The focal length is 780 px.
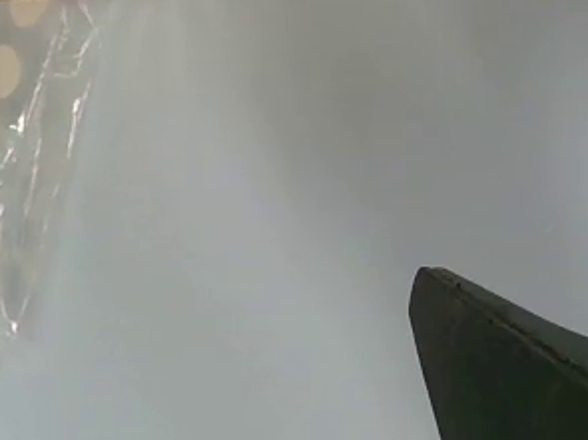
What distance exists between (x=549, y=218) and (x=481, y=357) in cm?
21.1

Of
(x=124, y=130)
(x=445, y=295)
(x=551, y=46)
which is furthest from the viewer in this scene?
(x=124, y=130)

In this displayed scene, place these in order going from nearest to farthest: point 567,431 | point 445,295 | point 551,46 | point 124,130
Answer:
point 567,431 → point 445,295 → point 551,46 → point 124,130

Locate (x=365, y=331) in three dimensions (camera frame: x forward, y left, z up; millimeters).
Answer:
(371, -30, -50)

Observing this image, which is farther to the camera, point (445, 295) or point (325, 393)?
point (325, 393)

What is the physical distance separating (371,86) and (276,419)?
0.175 m

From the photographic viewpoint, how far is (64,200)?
458mm

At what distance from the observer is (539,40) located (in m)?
0.304

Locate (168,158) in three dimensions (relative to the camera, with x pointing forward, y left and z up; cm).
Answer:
(41.2, 6.6, 3.2)

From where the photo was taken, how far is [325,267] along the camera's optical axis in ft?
1.231

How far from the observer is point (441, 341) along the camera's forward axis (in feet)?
0.448

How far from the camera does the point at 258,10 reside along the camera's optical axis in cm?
36.3

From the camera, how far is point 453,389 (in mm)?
132

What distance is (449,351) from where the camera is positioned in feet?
0.437

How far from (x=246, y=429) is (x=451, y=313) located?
30.9cm

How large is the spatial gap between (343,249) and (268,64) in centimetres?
9.1

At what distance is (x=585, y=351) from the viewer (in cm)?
10.2

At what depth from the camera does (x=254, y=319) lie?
0.404 metres

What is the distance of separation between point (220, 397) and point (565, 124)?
0.225m

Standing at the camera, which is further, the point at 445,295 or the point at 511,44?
the point at 511,44

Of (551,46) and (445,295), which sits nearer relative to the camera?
(445,295)

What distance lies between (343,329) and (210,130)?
11.5 centimetres

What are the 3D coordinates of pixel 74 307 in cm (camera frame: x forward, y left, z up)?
(47.8, 13.4, -5.4)
